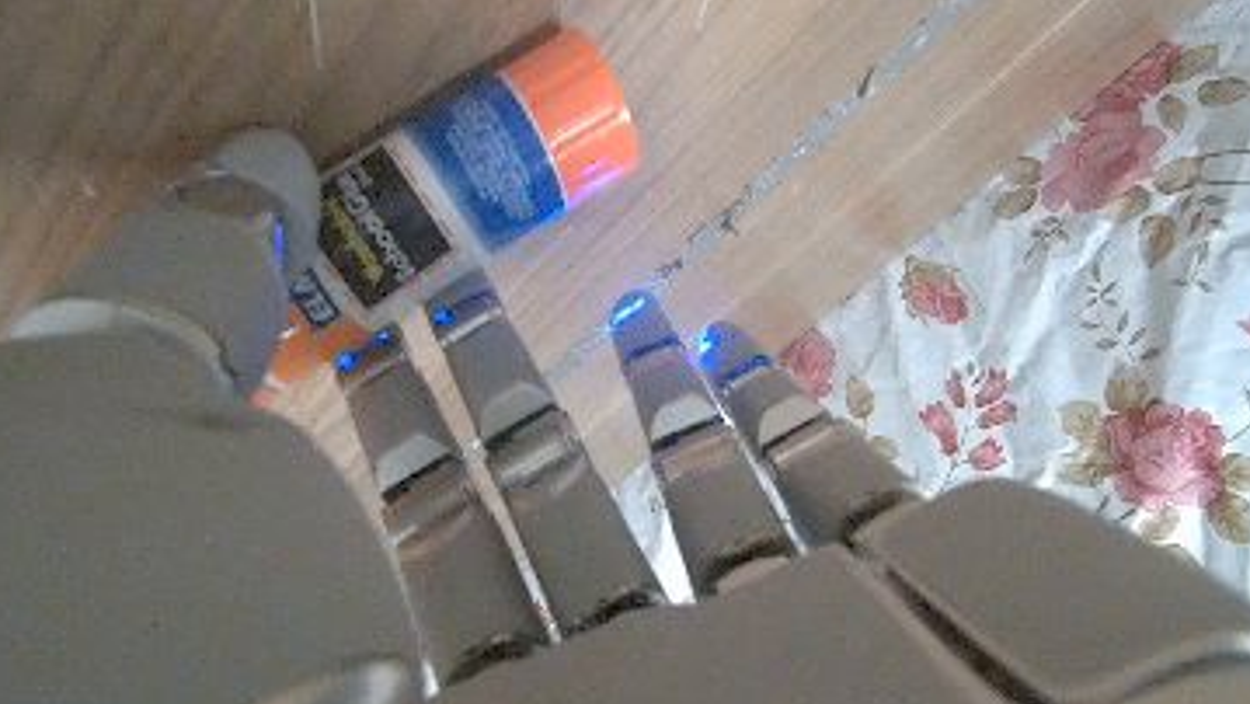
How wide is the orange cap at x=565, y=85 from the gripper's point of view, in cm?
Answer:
1.5cm
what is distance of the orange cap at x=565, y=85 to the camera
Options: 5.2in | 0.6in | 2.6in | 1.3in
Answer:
5.2in
